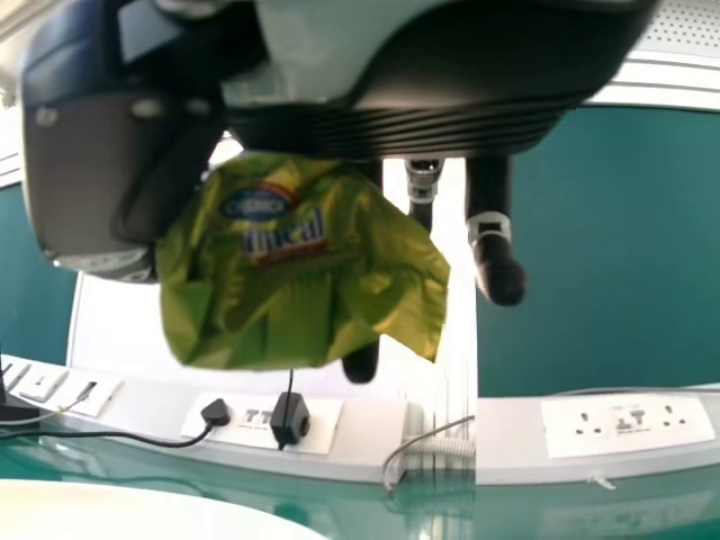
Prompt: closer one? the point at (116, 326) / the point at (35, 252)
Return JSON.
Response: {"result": "point at (116, 326)"}

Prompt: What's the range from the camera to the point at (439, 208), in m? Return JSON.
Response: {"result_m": 0.652}

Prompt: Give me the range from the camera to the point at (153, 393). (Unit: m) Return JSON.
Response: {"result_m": 0.615}

